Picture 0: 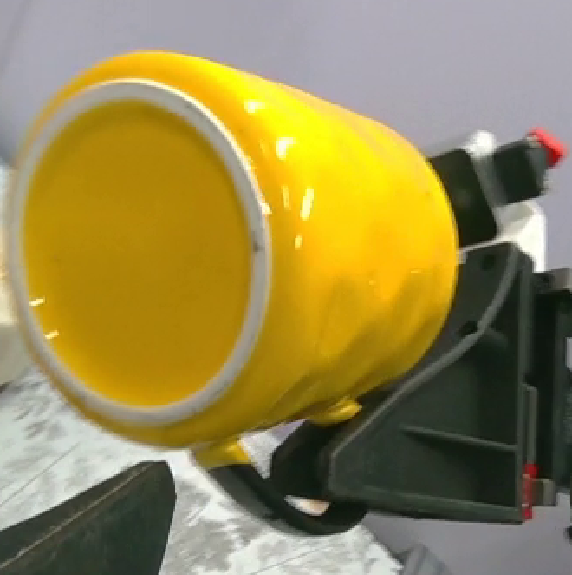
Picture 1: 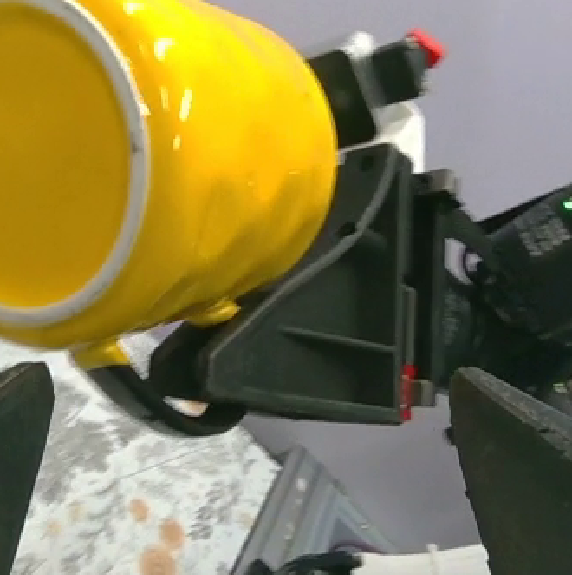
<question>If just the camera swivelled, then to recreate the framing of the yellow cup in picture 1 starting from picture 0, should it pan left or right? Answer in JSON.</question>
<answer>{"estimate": "right"}</answer>
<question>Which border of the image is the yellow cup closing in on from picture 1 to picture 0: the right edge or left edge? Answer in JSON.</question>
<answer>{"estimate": "right edge"}</answer>
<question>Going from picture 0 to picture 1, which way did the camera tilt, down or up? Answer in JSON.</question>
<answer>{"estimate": "down"}</answer>
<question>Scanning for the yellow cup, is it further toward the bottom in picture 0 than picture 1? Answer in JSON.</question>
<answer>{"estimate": "yes"}</answer>
